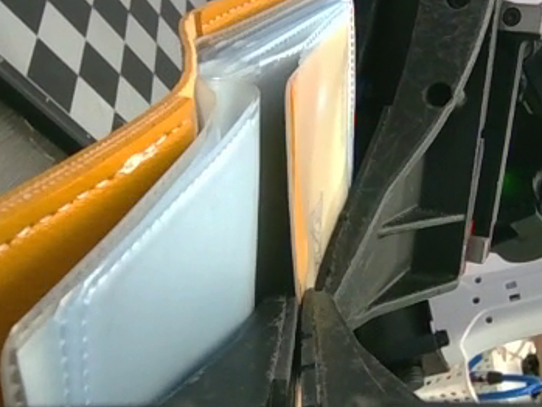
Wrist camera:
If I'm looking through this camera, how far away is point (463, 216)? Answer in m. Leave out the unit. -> 0.213
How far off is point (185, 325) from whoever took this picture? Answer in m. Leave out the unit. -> 0.102
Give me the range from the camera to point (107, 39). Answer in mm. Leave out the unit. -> 484
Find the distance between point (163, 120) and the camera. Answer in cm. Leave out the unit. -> 10.2
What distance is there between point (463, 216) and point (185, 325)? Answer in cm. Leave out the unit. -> 13.5
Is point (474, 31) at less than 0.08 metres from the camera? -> Nope.
